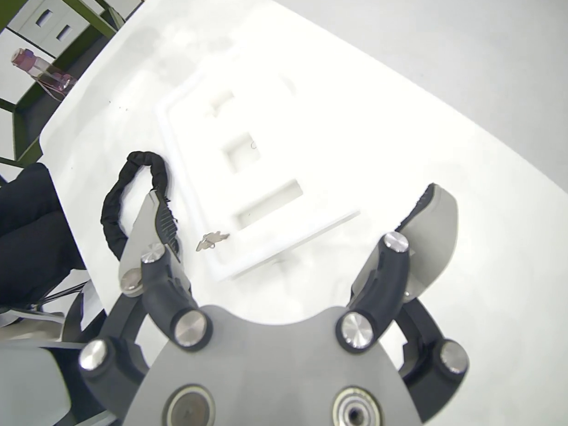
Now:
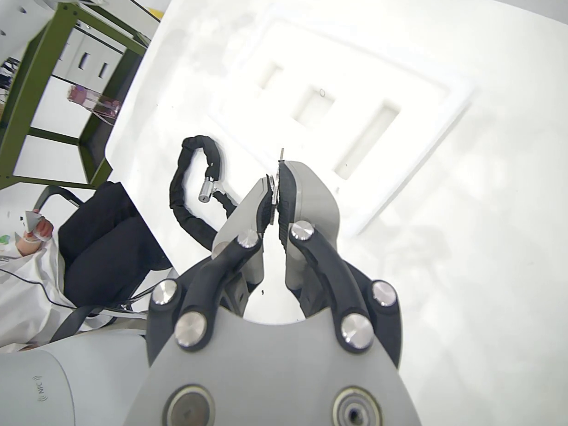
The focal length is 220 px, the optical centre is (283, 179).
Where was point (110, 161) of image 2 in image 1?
[43, 147]
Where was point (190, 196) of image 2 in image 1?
[126, 213]
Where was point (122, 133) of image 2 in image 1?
[63, 120]
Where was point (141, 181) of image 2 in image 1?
[74, 182]
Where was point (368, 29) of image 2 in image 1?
[336, 96]
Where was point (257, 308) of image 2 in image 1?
hidden
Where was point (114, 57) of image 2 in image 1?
[78, 22]
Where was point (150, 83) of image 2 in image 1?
[107, 75]
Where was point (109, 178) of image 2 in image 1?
[39, 160]
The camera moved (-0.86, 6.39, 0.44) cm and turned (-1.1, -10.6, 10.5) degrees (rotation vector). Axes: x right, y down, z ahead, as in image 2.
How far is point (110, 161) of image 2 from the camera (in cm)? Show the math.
Match in image 1: (43, 147)
Lens distortion: too large to triangulate
Depth by eye ≈ 61.1 cm
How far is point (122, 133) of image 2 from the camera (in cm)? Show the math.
Match in image 1: (63, 120)
Lens distortion: too large to triangulate
Depth by eye ≈ 59.1 cm
